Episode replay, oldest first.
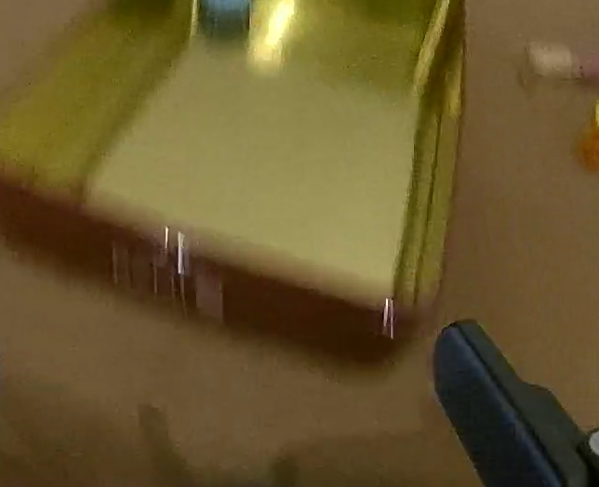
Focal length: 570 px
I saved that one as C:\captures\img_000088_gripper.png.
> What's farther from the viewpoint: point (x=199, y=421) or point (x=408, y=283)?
Point (x=408, y=283)
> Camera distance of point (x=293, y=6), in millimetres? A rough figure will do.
325 mm
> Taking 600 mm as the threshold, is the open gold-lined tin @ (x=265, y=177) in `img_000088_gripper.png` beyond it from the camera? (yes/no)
No
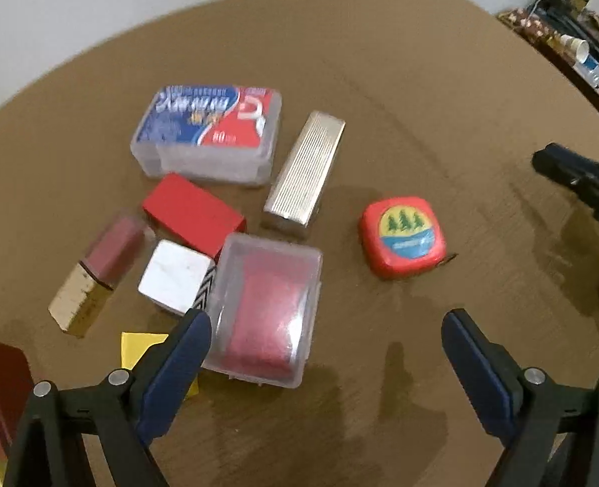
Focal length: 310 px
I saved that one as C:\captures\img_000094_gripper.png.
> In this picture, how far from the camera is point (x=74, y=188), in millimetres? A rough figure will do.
173 mm
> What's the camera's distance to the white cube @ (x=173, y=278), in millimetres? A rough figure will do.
131 mm
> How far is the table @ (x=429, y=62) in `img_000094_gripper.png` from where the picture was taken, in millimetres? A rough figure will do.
248 mm
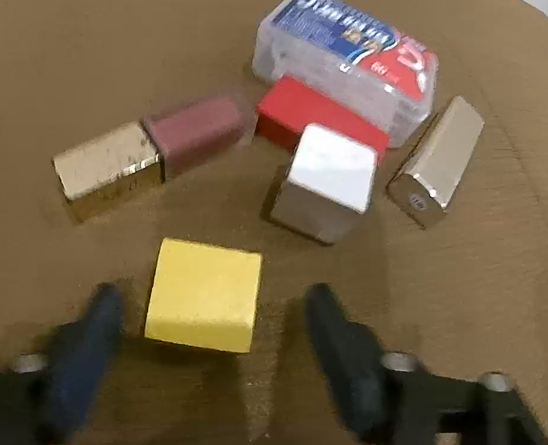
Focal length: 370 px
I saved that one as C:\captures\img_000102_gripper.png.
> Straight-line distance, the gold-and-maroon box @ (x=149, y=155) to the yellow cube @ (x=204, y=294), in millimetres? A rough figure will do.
59 mm
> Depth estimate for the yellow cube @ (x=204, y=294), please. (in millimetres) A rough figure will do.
104 mm
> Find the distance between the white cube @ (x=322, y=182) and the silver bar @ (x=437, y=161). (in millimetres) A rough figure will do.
72 mm
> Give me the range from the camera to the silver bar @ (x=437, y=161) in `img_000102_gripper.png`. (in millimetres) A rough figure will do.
162 mm
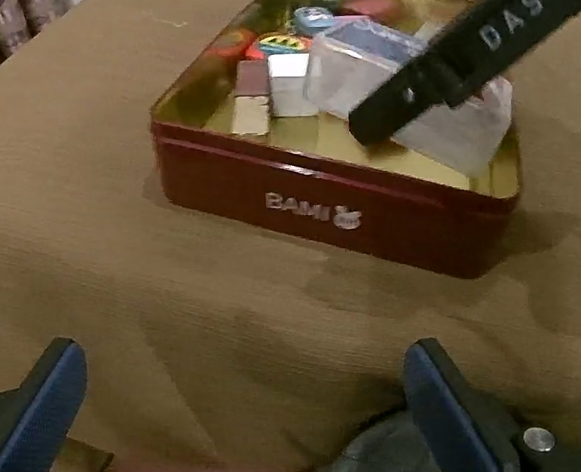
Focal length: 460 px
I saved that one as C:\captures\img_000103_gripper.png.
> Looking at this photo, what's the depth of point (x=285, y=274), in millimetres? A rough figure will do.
215 mm
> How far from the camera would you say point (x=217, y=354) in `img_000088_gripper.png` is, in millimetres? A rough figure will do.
192 mm
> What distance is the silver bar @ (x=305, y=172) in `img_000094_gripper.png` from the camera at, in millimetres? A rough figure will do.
165 mm
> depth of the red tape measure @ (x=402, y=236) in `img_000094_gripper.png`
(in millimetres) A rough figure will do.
153 mm
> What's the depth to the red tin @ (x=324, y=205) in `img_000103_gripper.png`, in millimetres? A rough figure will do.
201 mm
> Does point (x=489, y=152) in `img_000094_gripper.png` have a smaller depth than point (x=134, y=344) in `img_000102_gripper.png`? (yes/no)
No
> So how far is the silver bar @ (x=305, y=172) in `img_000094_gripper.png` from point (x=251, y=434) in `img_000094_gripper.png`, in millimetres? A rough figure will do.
138 mm
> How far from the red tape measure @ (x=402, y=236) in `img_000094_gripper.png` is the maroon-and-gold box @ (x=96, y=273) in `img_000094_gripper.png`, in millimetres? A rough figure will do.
163 mm
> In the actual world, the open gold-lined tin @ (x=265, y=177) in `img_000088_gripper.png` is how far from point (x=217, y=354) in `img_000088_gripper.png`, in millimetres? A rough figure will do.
87 mm
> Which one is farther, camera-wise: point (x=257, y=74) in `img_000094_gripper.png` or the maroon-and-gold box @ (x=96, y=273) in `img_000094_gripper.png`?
Point (x=257, y=74) in `img_000094_gripper.png`
